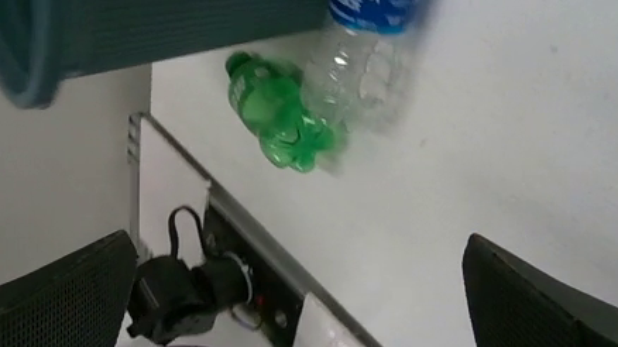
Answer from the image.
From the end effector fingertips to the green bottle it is thirty-four centimetres.
